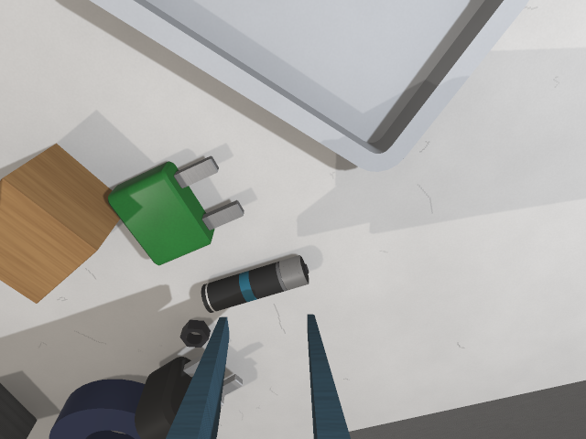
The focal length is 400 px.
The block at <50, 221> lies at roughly 14 cm from the camera.
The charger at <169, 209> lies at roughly 16 cm from the camera.
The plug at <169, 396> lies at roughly 20 cm from the camera.
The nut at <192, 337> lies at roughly 21 cm from the camera.
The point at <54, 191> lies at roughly 15 cm from the camera.
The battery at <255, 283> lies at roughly 19 cm from the camera.
